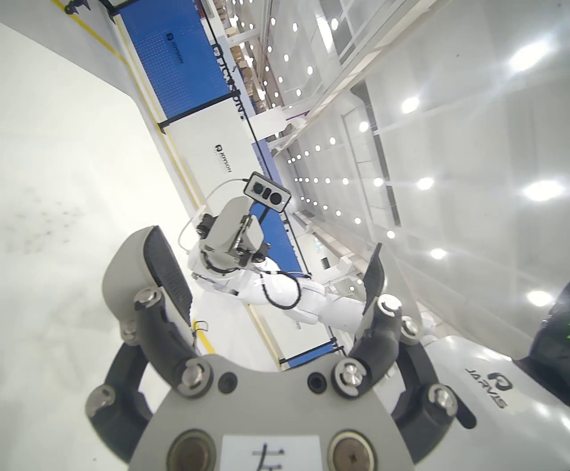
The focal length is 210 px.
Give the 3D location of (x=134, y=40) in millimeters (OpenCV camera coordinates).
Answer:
(-1757, -2435, 2417)

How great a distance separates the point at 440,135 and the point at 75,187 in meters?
5.64

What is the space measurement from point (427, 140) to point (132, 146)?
5.63 m

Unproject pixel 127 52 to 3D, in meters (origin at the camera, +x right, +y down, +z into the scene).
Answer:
(-1.846, -2.289, 2.434)

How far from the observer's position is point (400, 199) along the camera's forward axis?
5839mm

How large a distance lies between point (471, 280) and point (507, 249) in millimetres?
1311

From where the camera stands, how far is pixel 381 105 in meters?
4.88

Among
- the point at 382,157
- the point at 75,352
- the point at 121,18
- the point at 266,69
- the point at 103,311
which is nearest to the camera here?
the point at 75,352

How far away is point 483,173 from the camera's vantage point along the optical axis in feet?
12.43

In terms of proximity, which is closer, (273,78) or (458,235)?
(458,235)

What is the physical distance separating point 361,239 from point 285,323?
16.165 feet

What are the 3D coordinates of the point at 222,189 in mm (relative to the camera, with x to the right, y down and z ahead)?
(-836, -751, 3290)

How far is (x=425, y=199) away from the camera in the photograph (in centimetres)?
515.7

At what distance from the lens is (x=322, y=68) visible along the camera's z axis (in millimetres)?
5319

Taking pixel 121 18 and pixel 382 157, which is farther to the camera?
pixel 382 157

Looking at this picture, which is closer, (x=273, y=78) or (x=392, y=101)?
(x=392, y=101)

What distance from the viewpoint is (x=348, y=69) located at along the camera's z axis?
459.3 cm

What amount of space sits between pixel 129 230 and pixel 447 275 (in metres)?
7.29

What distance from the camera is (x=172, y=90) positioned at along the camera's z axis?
8.854 feet

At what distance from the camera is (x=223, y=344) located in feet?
7.61

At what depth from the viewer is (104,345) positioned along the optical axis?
0.858ft

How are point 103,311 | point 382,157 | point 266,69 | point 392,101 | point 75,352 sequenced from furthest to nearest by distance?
point 266,69, point 382,157, point 392,101, point 103,311, point 75,352

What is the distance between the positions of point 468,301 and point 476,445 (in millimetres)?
7131
